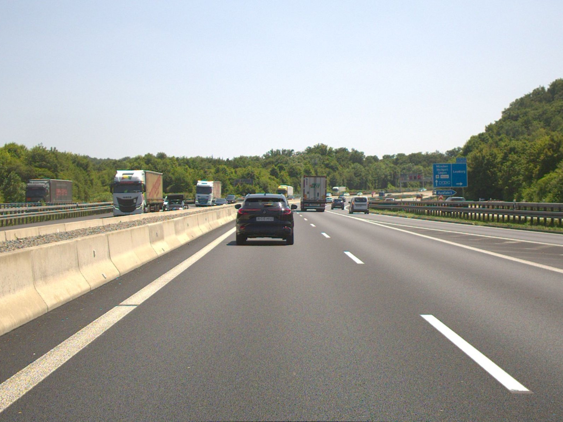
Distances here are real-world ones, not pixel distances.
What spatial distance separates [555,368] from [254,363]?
2658 mm

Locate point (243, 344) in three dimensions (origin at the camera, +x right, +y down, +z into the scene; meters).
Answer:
(-0.38, 1.35, 12.28)

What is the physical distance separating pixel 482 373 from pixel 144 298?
7971 mm

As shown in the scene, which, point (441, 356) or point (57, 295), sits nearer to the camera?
point (441, 356)

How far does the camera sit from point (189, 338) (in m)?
12.5

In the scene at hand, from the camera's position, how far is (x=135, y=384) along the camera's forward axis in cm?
961

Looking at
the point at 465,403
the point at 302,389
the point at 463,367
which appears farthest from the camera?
the point at 463,367

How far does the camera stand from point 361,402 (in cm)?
886

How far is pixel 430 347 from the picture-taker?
39.7ft

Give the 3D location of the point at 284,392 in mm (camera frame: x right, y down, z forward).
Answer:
(22, 1373, 9178)

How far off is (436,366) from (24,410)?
13.3 ft

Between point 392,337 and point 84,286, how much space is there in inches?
250

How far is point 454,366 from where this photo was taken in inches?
416

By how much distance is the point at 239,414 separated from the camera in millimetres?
8263

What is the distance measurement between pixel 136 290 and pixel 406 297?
4282 mm

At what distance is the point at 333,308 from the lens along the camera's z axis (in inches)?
634

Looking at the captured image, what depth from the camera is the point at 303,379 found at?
32.3 feet

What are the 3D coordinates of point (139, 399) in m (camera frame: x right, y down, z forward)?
(-1.06, 1.39, 8.98)

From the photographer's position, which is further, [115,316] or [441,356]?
[115,316]

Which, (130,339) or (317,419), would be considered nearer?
(317,419)

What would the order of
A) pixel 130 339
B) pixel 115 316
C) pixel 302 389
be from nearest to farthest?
1. pixel 302 389
2. pixel 130 339
3. pixel 115 316

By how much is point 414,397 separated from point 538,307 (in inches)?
303

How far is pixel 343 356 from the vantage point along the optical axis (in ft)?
36.8
